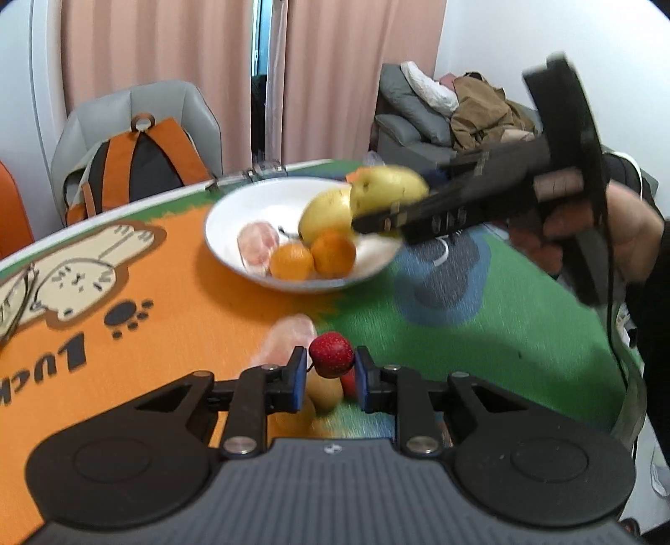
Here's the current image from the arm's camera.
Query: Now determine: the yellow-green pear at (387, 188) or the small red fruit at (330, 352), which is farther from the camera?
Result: The yellow-green pear.
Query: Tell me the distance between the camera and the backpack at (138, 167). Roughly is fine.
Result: 0.54m.
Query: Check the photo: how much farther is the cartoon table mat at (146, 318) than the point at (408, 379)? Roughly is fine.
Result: 0.13m.
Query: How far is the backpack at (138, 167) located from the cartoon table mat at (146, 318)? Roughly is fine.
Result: 0.47m.
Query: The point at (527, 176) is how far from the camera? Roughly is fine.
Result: 0.14m.
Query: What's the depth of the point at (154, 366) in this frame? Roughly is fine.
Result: 0.20m.
